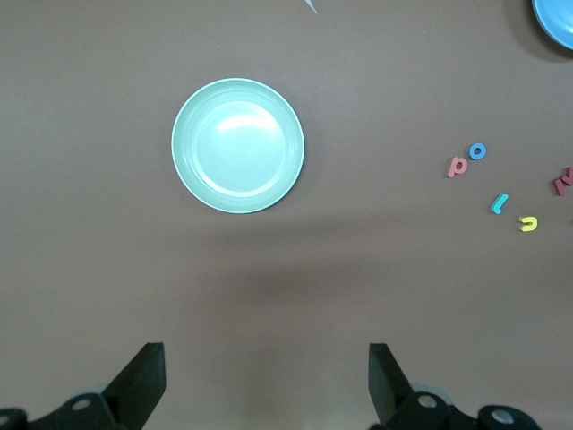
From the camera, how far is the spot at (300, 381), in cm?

Somewhere near 61.7 cm.

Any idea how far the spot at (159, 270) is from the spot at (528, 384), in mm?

Estimated: 679 mm.

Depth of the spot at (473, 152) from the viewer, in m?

It's 0.532 m away.

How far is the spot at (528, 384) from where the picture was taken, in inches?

I'd estimate 24.2 in.

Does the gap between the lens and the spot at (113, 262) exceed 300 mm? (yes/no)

Yes

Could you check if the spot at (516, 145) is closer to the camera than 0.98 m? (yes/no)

Yes

